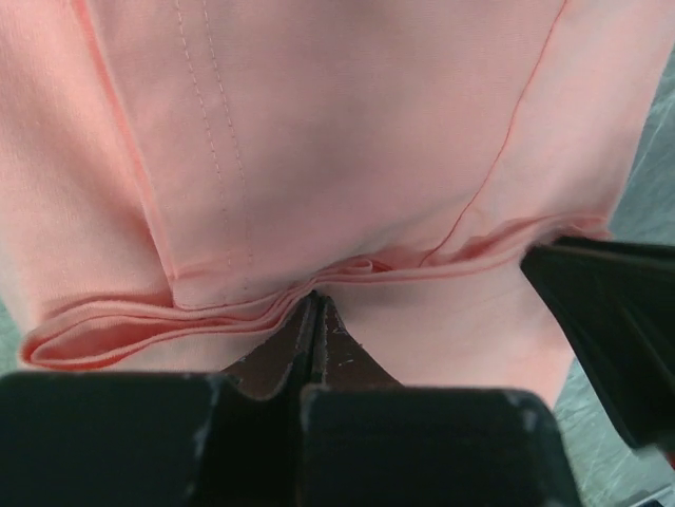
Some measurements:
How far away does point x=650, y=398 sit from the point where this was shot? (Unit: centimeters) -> 13.7
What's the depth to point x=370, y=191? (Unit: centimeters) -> 13.8
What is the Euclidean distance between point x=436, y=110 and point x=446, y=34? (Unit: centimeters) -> 2.3
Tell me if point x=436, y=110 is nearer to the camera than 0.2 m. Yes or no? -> Yes.
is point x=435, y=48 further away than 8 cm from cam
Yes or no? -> Yes.
